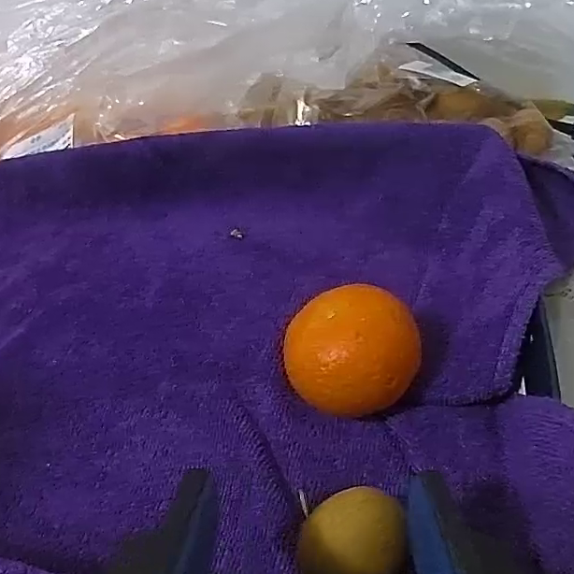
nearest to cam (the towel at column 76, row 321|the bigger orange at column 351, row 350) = The bigger orange
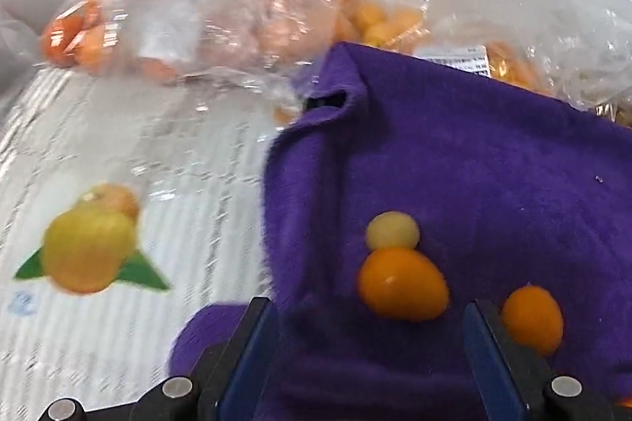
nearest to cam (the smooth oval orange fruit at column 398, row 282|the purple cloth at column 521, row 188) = The smooth oval orange fruit
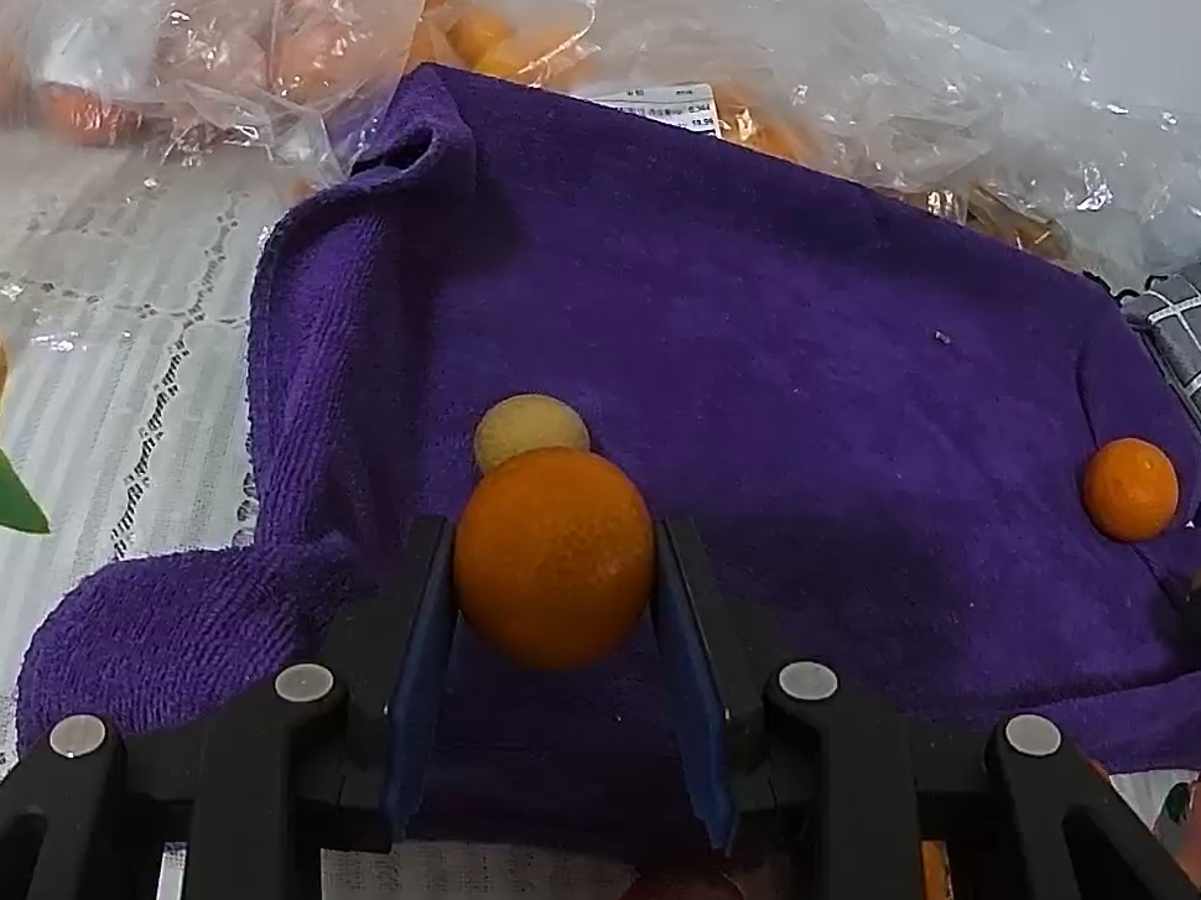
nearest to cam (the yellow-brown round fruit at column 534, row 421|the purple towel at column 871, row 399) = The yellow-brown round fruit
